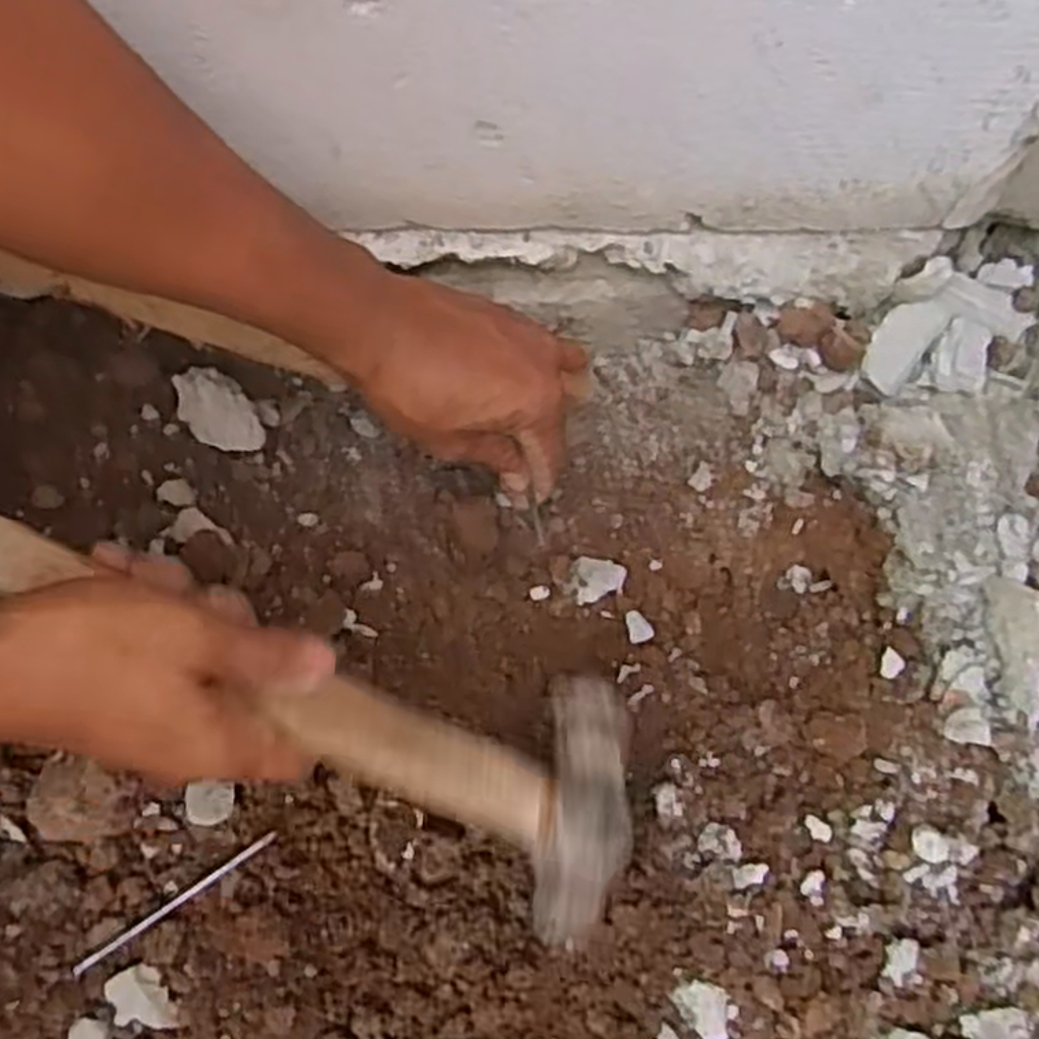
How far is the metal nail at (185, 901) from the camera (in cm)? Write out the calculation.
Edge pixels: (71, 976), (277, 834)
Physical span ≈ 10.8 cm
Span in pixels = √((277 − 71)² + (976 − 834)²) = 250 px
Focal length ≈ 1000 px
Depth = focal length × physical span ÷ span in pixels = 1000 × 10.8 ÷ 250 = 43.2 cm
